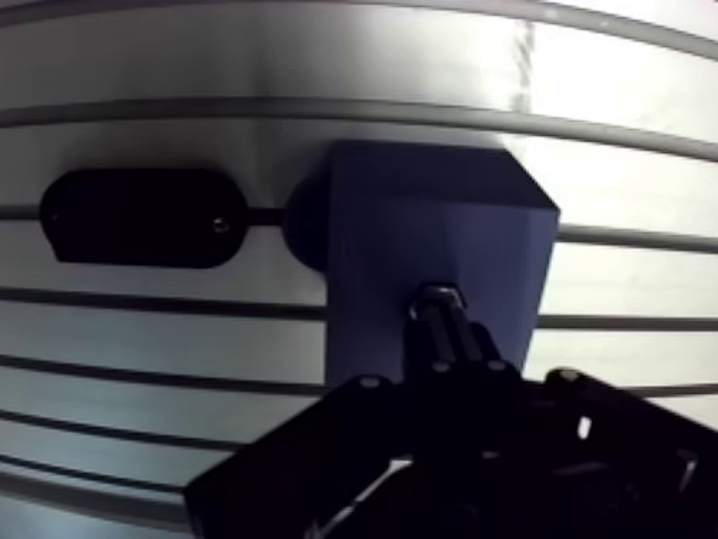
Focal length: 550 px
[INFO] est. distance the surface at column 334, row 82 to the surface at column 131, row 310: 15.6 cm
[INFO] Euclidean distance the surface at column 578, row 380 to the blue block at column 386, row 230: 7.5 cm
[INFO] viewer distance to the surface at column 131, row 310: 26.9 cm
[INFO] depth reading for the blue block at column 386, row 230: 17.2 cm
